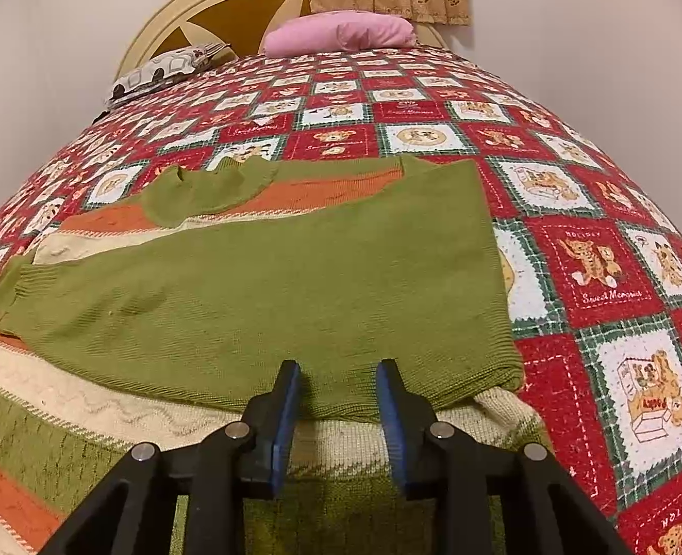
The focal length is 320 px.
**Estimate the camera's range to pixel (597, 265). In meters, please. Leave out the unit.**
0.152

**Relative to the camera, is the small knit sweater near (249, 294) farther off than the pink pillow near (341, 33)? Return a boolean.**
False

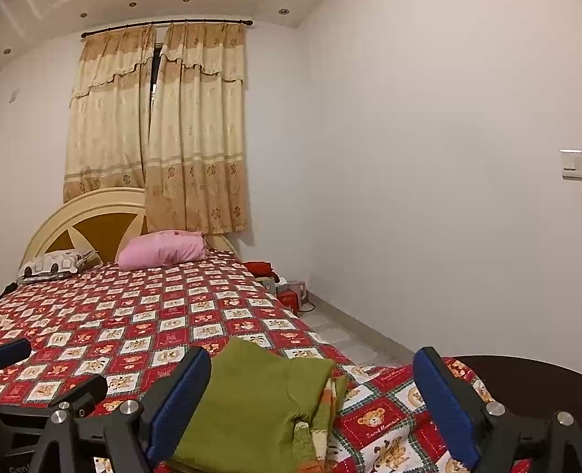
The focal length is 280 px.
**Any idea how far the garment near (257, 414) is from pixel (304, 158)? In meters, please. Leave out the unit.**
2.236

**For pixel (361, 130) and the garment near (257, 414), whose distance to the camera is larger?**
pixel (361, 130)

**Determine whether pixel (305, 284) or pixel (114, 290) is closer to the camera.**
pixel (114, 290)

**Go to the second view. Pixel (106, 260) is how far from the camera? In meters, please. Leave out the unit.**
1.731

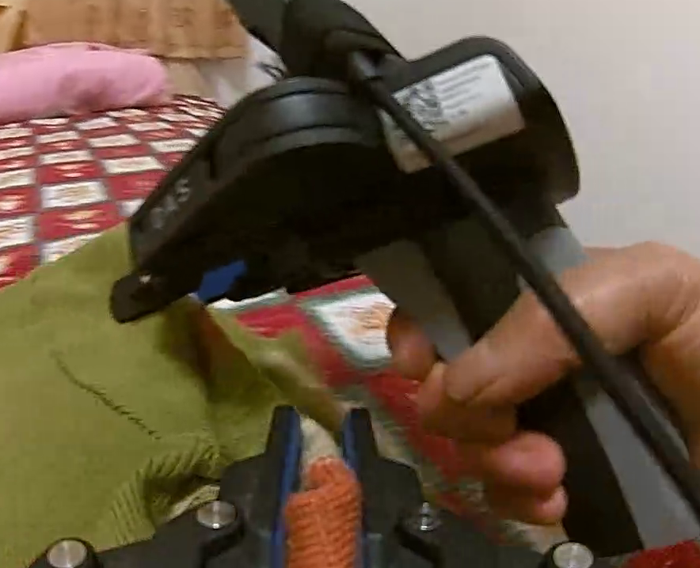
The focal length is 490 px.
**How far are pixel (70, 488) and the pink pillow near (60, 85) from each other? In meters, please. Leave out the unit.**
1.070

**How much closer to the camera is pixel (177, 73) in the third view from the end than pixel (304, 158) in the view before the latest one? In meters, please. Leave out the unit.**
1.348

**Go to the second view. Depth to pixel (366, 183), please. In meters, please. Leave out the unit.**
1.551

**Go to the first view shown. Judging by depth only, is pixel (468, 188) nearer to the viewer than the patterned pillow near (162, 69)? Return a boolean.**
True

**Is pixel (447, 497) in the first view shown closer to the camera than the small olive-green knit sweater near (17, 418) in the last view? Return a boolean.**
True

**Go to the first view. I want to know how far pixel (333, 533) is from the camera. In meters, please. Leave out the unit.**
0.078

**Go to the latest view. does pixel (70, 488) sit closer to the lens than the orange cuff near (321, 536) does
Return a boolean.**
False

